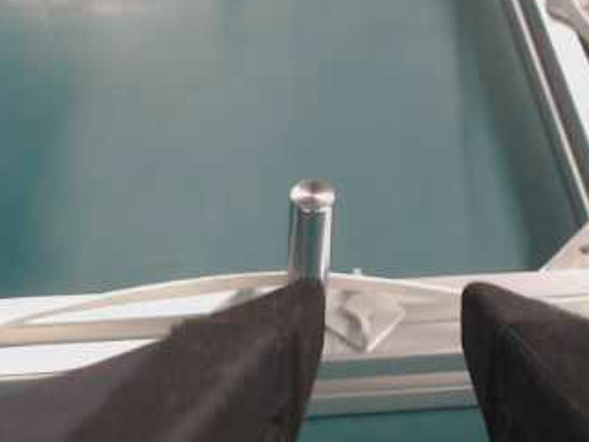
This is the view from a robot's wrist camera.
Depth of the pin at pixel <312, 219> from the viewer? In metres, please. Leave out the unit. 0.311
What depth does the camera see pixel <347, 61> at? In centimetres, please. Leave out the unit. 48.1
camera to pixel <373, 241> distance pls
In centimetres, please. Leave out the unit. 41.2
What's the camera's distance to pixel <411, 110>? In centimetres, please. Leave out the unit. 46.1
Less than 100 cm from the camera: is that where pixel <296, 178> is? yes
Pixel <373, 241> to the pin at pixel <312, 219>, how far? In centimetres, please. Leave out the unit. 10.4
